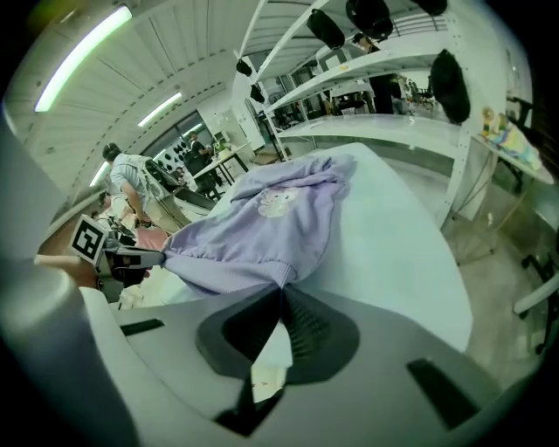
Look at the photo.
From the lens, the surface at column 339, row 170 is about 12 in away.
Weighing the surface at column 326, row 145 against the surface at column 346, row 290 for camera distance, the nearer is the surface at column 346, row 290.
The surface at column 278, row 237 is at a depth of 8 in.
Relative to the camera, the surface at column 361, row 227 sits at a depth of 8 in.
As the crow flies, the surface at column 326, row 145 to the surface at column 219, row 209 is 79 in.
Along the camera's viewing axis, the surface at column 219, row 209 is 19 in out.
